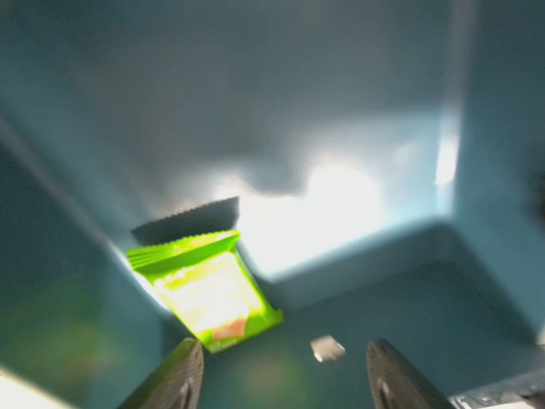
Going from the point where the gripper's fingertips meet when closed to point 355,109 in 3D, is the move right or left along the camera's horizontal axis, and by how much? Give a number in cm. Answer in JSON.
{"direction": "right", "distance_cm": 4.3}

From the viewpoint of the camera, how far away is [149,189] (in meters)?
0.131

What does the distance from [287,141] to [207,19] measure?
0.061 metres

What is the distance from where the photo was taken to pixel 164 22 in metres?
0.101

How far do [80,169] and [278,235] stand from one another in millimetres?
115

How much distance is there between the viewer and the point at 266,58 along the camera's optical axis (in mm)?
109

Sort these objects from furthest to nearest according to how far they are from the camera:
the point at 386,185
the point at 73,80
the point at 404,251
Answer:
the point at 404,251 > the point at 386,185 > the point at 73,80

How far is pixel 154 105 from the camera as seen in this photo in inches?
4.43

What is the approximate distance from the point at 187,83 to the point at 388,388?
14.2 centimetres

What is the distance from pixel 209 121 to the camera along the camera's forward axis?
0.119 m

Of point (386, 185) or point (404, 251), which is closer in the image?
point (386, 185)

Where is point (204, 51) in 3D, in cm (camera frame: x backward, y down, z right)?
(-10.6, -6.4, -3.0)

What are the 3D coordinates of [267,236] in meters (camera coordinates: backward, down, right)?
(-0.152, 0.021, -0.003)

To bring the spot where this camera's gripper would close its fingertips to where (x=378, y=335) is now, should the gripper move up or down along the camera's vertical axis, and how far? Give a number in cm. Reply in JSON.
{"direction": "down", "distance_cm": 3.0}

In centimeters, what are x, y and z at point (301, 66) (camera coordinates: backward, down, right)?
(-11.2, -6.2, 1.4)

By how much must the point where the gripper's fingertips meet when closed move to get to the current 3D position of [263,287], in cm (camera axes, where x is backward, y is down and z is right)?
(-7.5, 0.4, -0.8)

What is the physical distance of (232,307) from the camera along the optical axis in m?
0.153

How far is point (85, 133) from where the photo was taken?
0.374 feet

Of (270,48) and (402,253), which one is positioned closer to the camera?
(270,48)

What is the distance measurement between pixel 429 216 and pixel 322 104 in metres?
0.110

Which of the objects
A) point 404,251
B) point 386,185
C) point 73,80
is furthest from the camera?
point 404,251

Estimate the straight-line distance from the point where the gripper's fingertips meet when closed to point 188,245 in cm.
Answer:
7.1

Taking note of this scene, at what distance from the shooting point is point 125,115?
0.113 meters

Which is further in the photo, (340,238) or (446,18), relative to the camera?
(340,238)

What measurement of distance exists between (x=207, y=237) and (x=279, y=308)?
85 mm

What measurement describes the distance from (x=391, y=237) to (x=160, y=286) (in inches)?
6.19

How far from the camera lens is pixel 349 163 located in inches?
5.41
